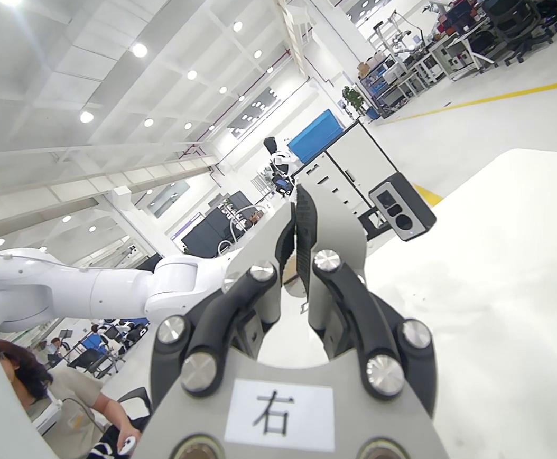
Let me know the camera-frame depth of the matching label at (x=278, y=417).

Maybe 0.05 m.

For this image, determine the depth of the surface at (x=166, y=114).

5.21 m, roughly.

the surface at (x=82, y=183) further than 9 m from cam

No

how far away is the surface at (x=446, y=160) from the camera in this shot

The surface at (x=446, y=160) sits about 2.36 m away.

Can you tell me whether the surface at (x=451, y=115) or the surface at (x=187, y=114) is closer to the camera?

the surface at (x=451, y=115)

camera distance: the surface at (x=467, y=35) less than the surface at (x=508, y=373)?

No

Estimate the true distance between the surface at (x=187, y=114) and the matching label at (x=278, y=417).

The distance is about 6.65 m.

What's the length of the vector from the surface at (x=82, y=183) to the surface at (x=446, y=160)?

Estimated: 5.95 m.

